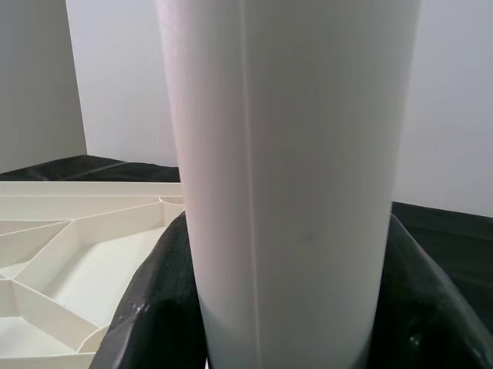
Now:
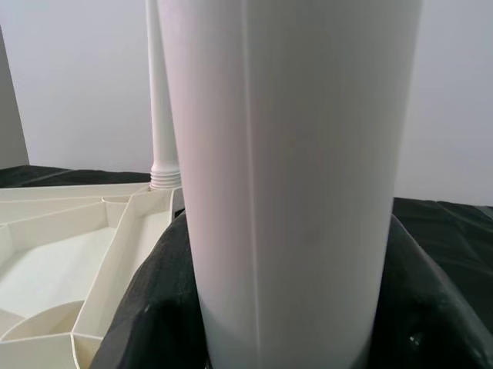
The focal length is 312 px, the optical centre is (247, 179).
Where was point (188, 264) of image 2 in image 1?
on the gripper
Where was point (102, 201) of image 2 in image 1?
[160, 200]
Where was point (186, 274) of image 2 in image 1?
on the gripper
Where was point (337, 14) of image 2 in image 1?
out of view
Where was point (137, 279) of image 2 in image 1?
on the gripper
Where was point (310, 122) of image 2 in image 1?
out of view
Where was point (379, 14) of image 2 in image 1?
out of view
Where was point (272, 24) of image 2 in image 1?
out of view
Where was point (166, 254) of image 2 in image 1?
on the gripper
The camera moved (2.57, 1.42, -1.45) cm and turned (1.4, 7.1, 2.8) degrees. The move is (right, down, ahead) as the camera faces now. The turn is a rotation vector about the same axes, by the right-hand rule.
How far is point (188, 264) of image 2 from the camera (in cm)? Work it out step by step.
Match in image 1: it moves with the camera, so can't triangulate
Depth by eye ≈ 6.2 cm
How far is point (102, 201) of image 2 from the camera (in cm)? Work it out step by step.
Match in image 1: (160, 200)
Lens distortion: small
With the camera's turn undone = (160, 200) rotated by (-1.4, -7.1, -2.8) degrees = (118, 214)
Parallax in x = 118 - 102 = 16 px
Pixels from centre = 118 - 247 = -129 px
Depth = (focal length · move right - pixels from centre · move ahead) / parallax = (312 · 2.57 - (-129) · (-1.45)) / 16 = (801.84 - 187.05) / 16 = 614.79 / 16 = 38.4 cm
